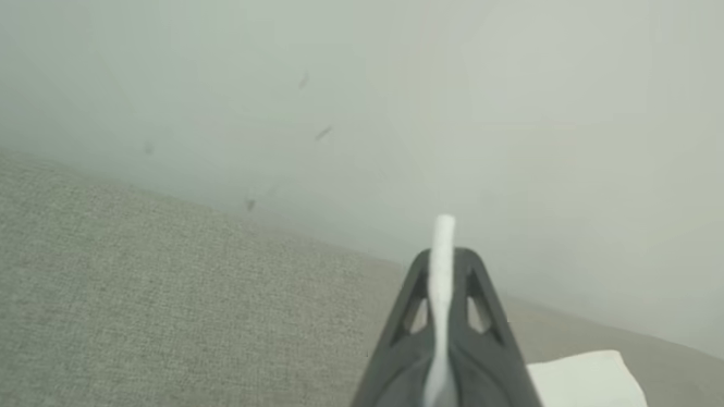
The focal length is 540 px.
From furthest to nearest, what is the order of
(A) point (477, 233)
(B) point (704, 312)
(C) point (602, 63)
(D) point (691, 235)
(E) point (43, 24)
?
1. (B) point (704, 312)
2. (D) point (691, 235)
3. (A) point (477, 233)
4. (C) point (602, 63)
5. (E) point (43, 24)

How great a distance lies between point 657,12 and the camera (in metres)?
0.43

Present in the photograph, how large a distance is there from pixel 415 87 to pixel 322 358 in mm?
265

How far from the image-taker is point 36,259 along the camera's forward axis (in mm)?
227

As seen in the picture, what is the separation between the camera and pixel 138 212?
28.7 cm

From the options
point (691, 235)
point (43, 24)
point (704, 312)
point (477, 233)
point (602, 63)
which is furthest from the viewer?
point (704, 312)

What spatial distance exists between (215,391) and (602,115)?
0.42 metres

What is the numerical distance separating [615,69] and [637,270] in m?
0.28

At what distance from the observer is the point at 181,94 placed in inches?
16.79

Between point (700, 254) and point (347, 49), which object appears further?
point (700, 254)

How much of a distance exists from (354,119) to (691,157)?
36.2 cm

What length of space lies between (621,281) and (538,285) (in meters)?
0.11

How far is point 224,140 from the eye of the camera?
45.3cm

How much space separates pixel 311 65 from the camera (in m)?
0.42

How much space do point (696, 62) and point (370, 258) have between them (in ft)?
1.20

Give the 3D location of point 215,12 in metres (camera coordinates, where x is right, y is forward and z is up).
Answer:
(-0.104, 0.396, 0.137)

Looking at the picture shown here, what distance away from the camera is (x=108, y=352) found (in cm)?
20.5

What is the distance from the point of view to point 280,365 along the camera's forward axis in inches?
9.22

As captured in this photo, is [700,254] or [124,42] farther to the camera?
[700,254]

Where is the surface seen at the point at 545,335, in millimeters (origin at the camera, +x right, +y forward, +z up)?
(138, 387, -100)

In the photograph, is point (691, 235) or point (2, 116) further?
point (691, 235)

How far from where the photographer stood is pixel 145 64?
411mm

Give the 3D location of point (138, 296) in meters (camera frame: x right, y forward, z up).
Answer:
(-0.092, 0.233, -0.039)
